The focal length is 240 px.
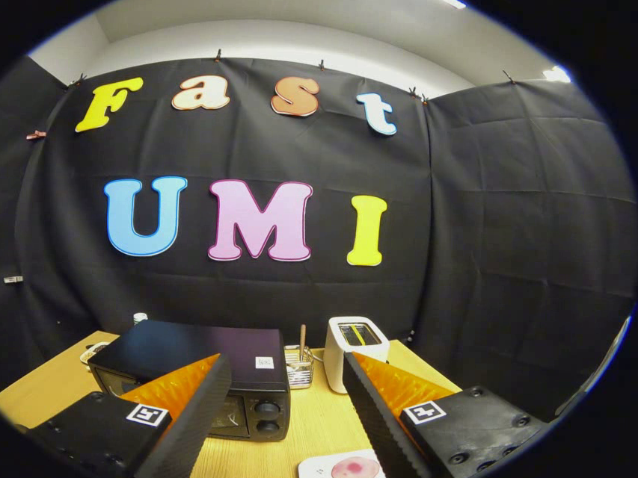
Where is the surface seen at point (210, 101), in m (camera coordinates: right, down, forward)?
(-0.407, -0.644, 0.764)

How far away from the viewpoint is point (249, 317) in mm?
795

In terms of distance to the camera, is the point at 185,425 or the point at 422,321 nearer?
the point at 185,425

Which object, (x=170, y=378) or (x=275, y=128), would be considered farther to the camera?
(x=275, y=128)

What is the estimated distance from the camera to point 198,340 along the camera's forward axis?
0.37 m

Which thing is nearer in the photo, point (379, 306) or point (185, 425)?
point (185, 425)

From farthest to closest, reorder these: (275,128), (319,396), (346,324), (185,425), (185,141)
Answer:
(275,128), (185,141), (346,324), (319,396), (185,425)

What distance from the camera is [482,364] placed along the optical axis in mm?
764

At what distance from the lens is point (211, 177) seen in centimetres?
77.0

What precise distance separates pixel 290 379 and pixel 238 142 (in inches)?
34.71

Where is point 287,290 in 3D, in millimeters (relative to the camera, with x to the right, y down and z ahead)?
(-109, 206, 840)

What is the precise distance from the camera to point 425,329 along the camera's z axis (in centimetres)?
102.8

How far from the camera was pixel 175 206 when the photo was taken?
72.6 centimetres

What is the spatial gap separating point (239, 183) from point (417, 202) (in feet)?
2.53

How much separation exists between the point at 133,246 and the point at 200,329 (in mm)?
513

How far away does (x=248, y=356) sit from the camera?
1.101 ft

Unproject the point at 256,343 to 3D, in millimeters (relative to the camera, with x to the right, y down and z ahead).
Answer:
(-106, 213, 387)

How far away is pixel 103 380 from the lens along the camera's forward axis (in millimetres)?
193

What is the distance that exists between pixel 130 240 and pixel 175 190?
26.0cm

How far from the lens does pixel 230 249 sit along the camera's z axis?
0.79 meters

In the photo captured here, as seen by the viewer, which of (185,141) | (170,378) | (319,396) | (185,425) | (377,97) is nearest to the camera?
(185,425)

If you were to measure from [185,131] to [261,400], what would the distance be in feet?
3.15

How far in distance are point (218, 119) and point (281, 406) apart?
39.47 inches
